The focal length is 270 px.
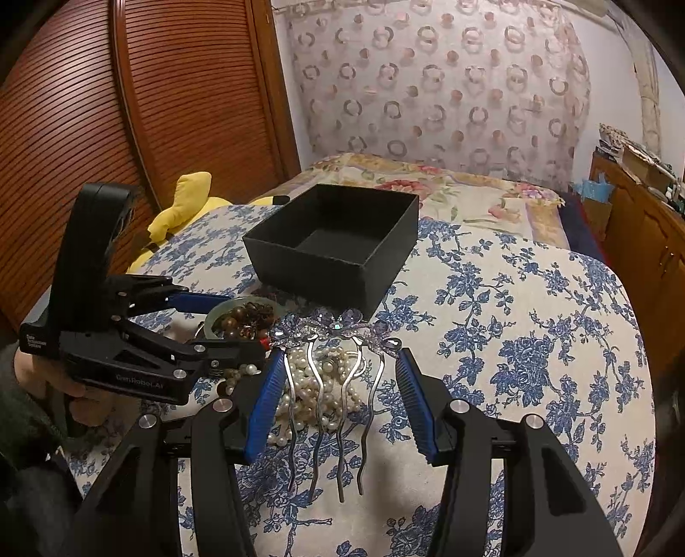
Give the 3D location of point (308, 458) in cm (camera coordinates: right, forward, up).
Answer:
(-2.1, 13.4, -11.0)

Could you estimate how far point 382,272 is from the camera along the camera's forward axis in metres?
0.21

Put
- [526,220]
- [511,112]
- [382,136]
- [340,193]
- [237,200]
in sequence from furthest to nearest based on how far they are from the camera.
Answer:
[382,136], [511,112], [237,200], [526,220], [340,193]

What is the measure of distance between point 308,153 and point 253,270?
2.25 meters

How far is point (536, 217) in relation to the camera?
0.82 metres

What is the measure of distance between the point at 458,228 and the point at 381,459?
0.27 m

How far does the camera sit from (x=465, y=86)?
1.34 metres

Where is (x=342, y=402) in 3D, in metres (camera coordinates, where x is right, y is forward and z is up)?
(0.000, 0.153, -0.078)

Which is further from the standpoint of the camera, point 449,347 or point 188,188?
point 188,188

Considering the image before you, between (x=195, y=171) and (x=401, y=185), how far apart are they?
88.0 cm

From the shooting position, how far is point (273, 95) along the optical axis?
111.3 cm

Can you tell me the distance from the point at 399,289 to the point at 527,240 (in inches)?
7.33

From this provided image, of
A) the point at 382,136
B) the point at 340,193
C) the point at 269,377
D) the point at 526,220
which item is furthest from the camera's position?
the point at 382,136

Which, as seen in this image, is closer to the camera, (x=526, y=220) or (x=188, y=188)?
(x=188, y=188)

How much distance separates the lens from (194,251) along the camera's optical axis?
1.146 feet

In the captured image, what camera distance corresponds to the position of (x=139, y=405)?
16.4 centimetres

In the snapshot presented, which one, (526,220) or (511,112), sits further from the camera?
(511,112)

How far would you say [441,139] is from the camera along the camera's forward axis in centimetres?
169.1

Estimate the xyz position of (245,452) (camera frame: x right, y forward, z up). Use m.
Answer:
(-0.027, 0.059, -0.048)

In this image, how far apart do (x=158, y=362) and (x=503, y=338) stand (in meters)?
0.23

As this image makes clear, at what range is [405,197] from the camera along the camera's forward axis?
0.844ft

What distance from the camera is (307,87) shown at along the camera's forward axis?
178.5 centimetres

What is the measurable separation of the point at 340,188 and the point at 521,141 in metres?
1.92
